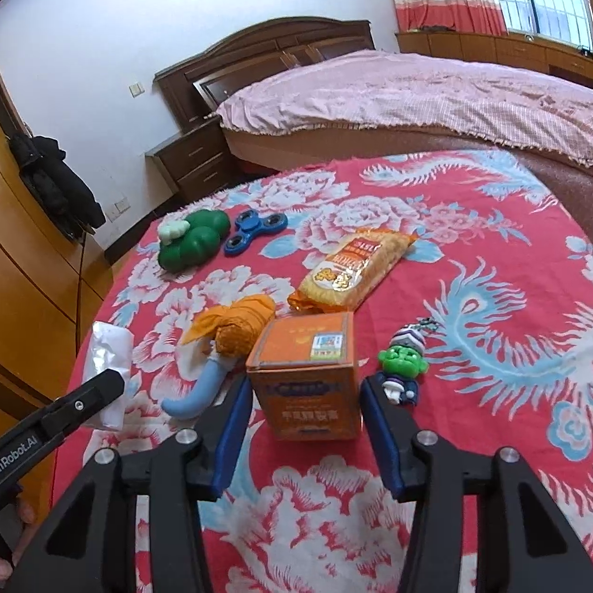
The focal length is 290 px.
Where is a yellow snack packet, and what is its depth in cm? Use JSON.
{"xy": [356, 270], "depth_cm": 19.1}
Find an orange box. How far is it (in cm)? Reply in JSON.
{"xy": [309, 360], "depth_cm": 11.1}
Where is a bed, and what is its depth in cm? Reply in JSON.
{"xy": [422, 101], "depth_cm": 64.1}
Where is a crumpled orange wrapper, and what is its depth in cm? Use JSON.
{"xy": [238, 327], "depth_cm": 18.0}
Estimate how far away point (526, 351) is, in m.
0.138
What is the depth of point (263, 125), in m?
1.137
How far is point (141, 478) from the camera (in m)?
0.062
